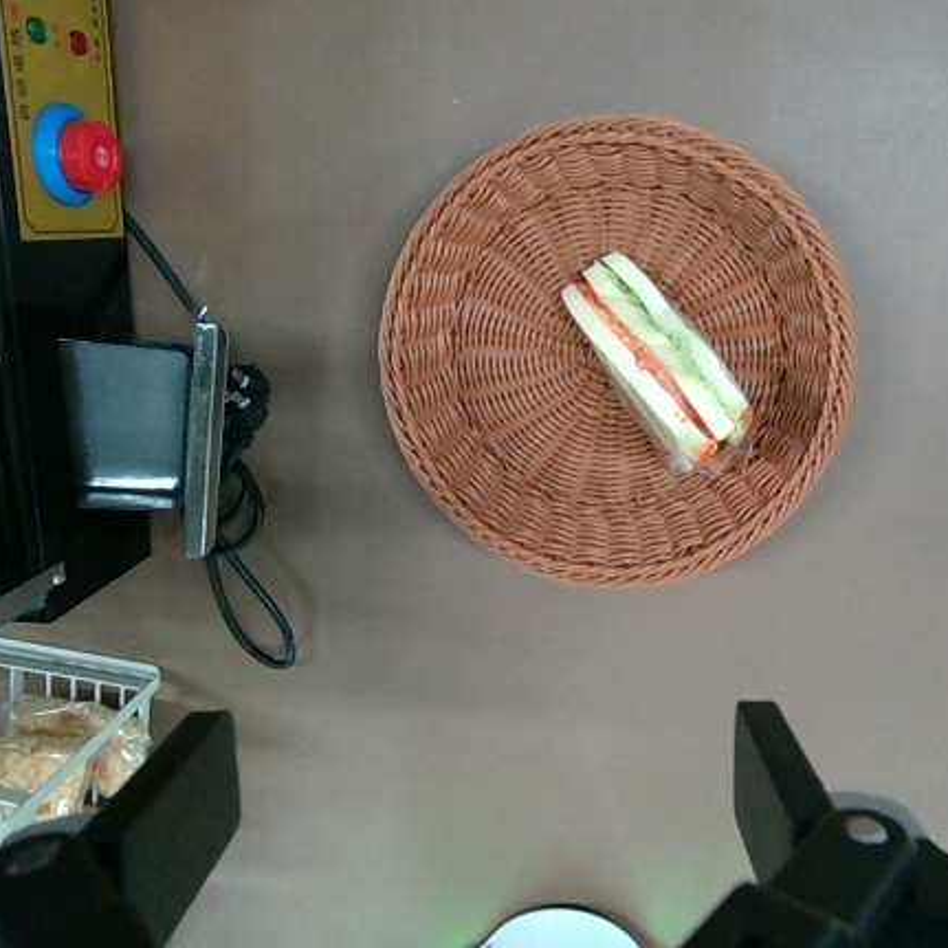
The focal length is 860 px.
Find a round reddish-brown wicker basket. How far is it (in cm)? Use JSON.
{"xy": [463, 377], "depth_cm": 57.5}
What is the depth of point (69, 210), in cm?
51.2
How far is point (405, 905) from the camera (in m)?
0.70
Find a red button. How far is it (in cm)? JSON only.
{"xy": [78, 152], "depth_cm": 49.6}
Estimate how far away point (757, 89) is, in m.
0.54
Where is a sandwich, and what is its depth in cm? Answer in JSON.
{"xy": [656, 364], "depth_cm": 47.9}
